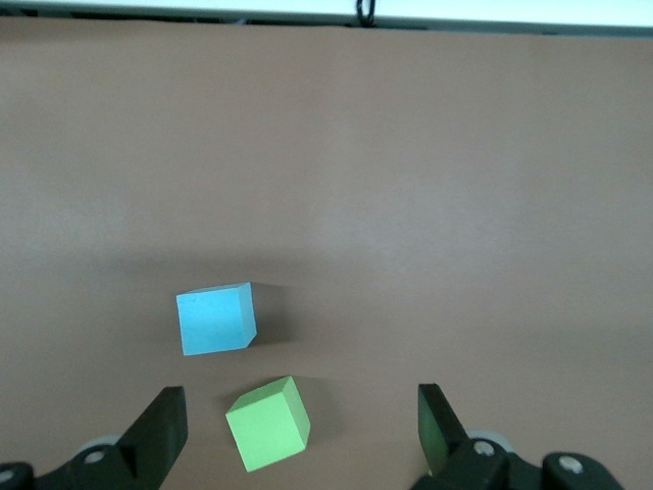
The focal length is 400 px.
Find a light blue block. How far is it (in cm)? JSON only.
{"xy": [216, 315], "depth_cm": 37.5}
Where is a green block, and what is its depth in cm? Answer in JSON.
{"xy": [268, 421], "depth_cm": 36.9}
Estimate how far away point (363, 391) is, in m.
0.430
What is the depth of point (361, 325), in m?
0.430
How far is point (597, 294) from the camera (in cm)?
42.4
